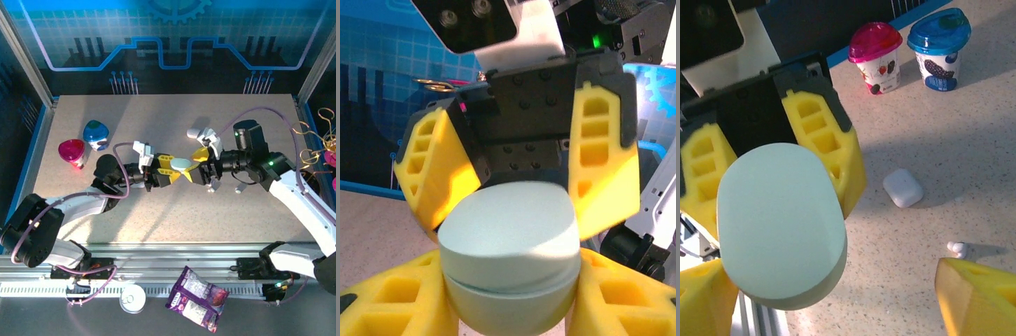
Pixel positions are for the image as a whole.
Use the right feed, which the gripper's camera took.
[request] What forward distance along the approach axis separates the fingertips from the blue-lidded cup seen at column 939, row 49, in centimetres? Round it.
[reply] Approximately 40 centimetres
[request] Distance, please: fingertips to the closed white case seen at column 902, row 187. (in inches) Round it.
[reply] Approximately 12 inches
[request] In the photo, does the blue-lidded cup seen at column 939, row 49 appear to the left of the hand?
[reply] No
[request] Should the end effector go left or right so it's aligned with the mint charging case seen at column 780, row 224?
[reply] Left
